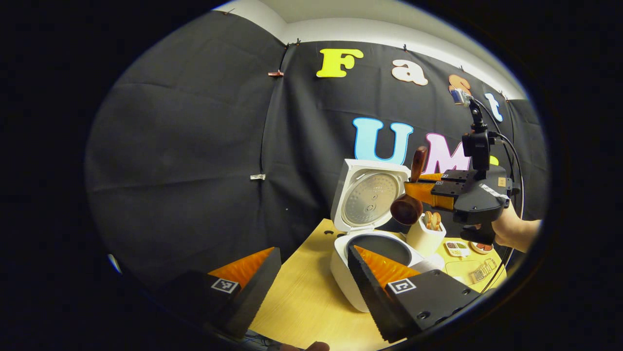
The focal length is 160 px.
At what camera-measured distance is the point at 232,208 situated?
73.8cm

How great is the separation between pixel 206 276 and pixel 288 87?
1.057 m

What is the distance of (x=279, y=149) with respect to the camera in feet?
2.987

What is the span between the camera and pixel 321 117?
83.1cm

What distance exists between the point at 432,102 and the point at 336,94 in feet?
1.928

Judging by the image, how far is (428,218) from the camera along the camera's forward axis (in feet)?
1.625

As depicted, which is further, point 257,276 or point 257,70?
point 257,70

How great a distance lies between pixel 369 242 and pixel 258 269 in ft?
1.554

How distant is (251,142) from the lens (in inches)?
31.43

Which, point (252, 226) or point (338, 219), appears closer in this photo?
point (338, 219)

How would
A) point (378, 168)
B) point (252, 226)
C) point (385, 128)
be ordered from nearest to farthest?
point (378, 168) < point (385, 128) < point (252, 226)

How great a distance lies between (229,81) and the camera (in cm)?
53.9

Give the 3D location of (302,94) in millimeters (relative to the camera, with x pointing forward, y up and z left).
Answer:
(818, 578, 58)

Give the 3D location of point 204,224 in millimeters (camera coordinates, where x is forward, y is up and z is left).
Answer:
(572, -243, 509)

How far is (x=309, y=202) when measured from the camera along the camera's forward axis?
940mm

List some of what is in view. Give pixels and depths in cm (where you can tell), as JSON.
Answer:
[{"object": "rice cooker", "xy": [371, 229], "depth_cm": 49.9}, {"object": "table", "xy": [302, 297]}, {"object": "chopstick holder", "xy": [425, 237], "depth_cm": 45.7}, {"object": "wooden spoon", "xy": [406, 211]}]

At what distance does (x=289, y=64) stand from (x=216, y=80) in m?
0.593

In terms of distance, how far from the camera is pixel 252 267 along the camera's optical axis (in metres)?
0.097
